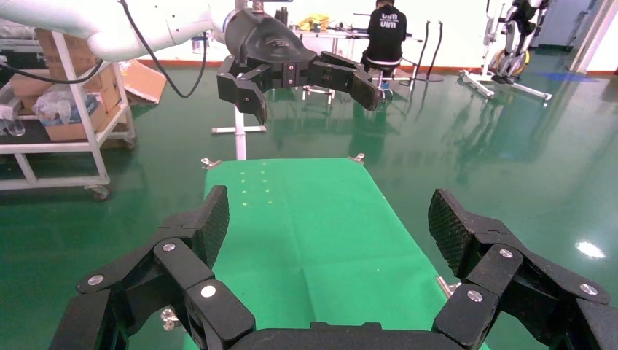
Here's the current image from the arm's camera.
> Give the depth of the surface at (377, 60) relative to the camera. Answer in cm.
Looks like 333.0 cm.
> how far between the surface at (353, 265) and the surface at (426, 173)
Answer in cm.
Looks like 183.3 cm.
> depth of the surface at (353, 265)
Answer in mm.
Estimated at 764 mm.
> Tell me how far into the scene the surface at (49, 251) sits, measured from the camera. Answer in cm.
The depth is 152.4 cm.
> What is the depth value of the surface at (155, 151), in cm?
The camera is 235.4 cm from the surface at (155, 151).
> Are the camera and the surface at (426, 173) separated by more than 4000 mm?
no
